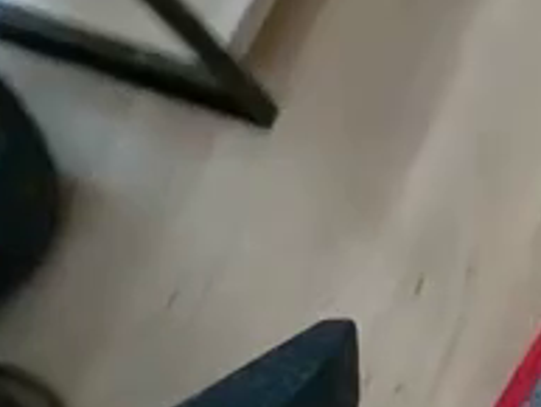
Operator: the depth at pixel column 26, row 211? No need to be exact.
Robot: 35 cm from the camera.
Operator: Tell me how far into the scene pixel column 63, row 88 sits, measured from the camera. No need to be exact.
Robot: 41 cm.
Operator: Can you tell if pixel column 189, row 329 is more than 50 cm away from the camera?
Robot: No.
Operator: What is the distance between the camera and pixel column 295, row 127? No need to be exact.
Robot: The camera is 36 cm from pixel column 295, row 127.
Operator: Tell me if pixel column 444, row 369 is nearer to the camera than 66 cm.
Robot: Yes.
